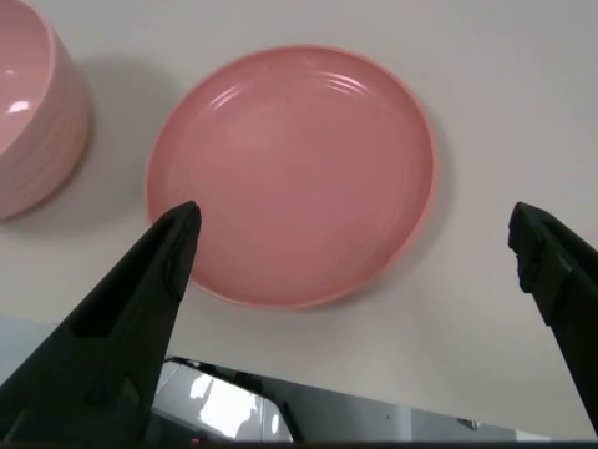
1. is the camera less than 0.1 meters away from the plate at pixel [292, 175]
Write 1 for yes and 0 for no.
0
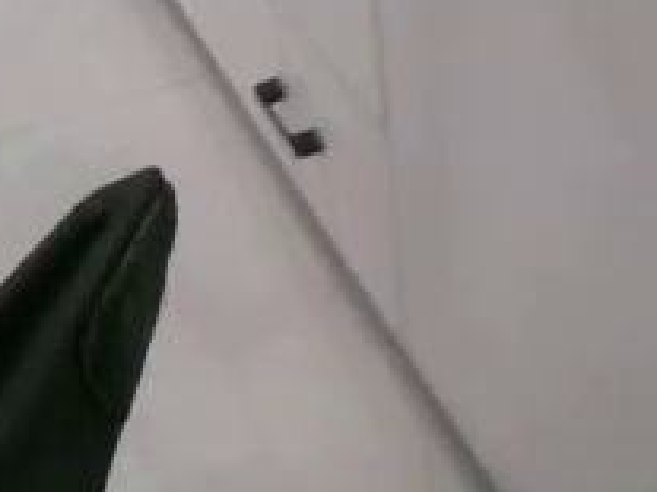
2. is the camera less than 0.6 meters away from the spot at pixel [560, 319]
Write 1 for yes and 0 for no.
1
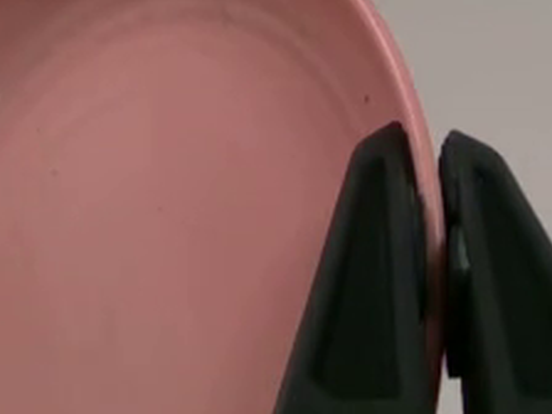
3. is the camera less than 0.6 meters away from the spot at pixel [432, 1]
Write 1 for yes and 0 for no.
0
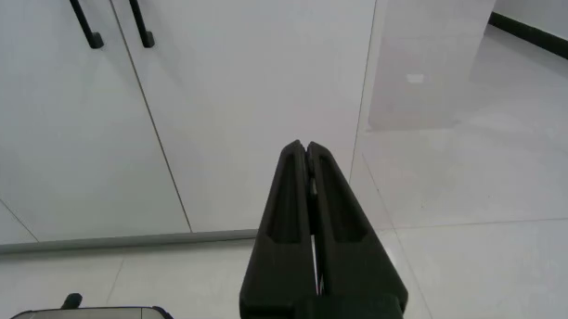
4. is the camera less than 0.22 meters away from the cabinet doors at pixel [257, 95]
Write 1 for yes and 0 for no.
0
